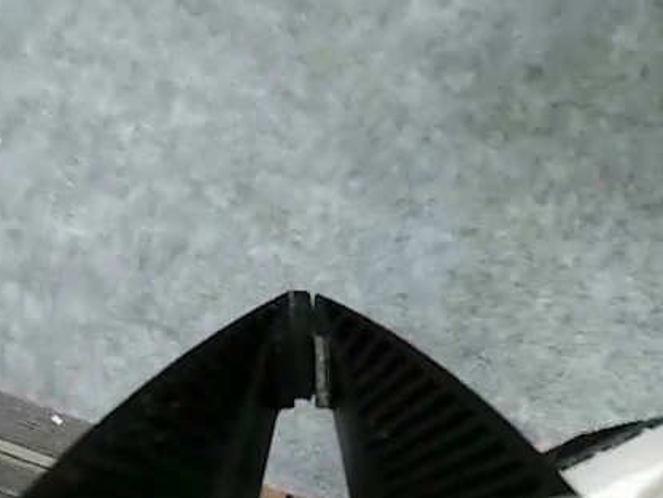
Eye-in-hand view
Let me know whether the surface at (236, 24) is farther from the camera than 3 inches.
Yes
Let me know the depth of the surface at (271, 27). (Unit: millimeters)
176
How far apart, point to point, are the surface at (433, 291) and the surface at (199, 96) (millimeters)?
85
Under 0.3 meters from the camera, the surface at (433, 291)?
Yes
